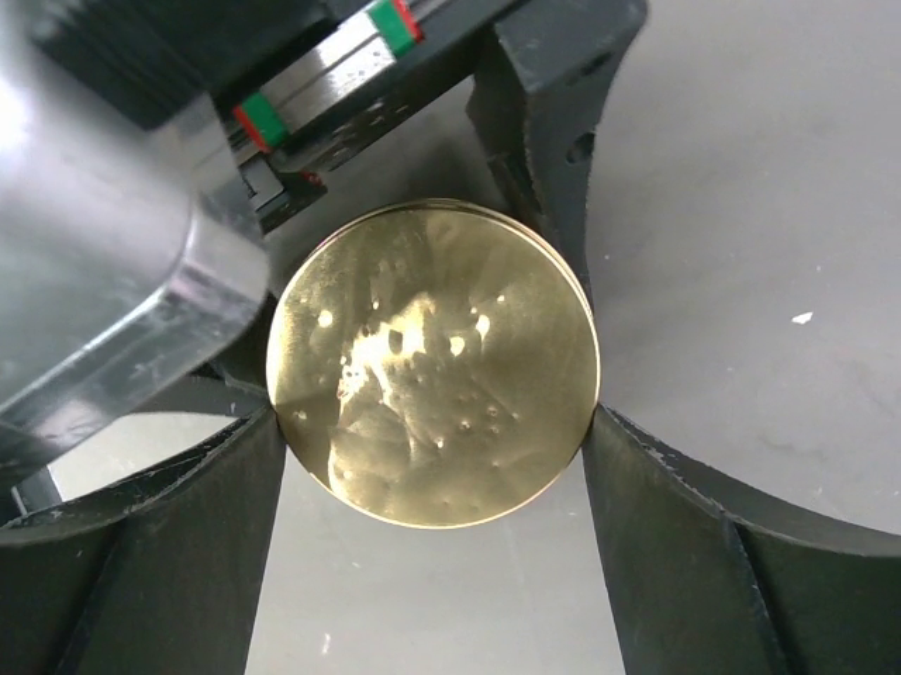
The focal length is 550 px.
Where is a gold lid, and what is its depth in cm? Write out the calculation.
Pixel: (432, 362)
Endpoints: (268, 363), (599, 363)
Apparent span = 599 - 268 = 331 px
Real span ≈ 7.9 cm
Depth = focal length * real span / apparent span = 550 * 7.9 / 331 = 13.1 cm
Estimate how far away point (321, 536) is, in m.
0.224
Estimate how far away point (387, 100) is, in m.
0.088
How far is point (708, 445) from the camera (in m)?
0.200
